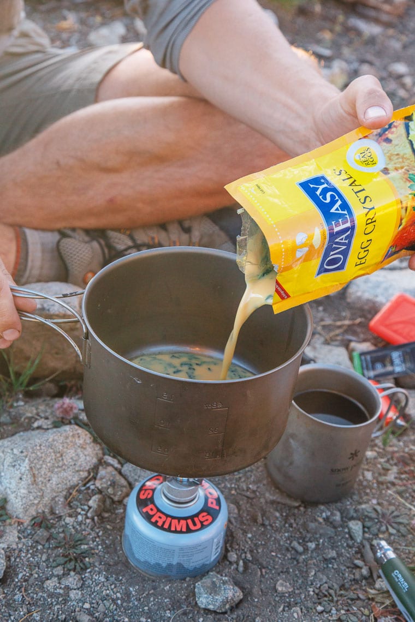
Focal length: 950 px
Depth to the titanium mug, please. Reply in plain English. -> Looks like 75.5 cm.
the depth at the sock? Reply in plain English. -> Estimated at 90.1 cm.
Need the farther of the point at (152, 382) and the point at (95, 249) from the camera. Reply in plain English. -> I'd go with the point at (95, 249).
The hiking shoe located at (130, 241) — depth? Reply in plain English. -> Roughly 92.8 cm.
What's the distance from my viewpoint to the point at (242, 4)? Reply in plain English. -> The point at (242, 4) sits about 84.5 cm away.
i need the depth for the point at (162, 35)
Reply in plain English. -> Looks like 85.0 cm.
